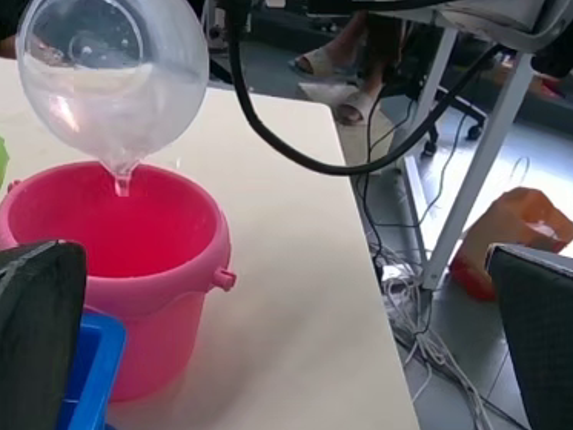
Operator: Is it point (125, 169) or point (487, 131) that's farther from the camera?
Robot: I think point (487, 131).
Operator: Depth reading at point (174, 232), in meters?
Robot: Roughly 0.307 m from the viewpoint.
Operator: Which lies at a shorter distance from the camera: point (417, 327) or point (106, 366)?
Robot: Point (106, 366) is closer.
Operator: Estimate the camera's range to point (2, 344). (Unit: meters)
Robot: Point (2, 344) sits about 0.062 m away.
